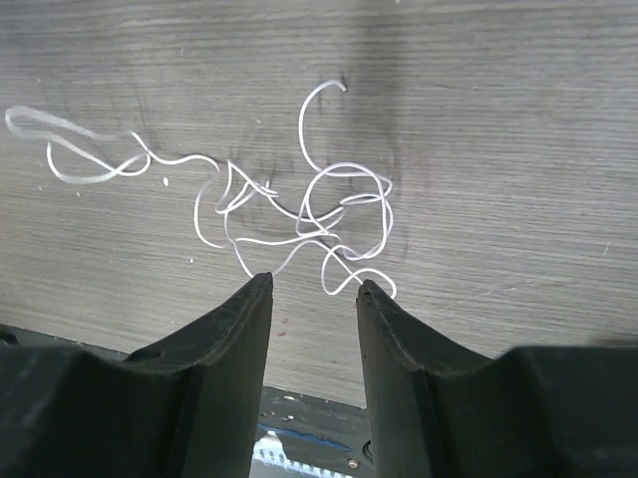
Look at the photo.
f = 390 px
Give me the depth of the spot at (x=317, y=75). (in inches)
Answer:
I'd estimate 7.6in.
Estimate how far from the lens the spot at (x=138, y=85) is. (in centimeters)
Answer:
I'd estimate 22.2cm.
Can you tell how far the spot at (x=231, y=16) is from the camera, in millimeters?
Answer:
That's 189mm.
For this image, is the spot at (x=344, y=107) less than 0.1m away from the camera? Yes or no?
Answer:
No
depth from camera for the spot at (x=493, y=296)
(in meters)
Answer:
Estimated at 0.232m.
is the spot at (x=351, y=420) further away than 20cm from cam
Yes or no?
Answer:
Yes
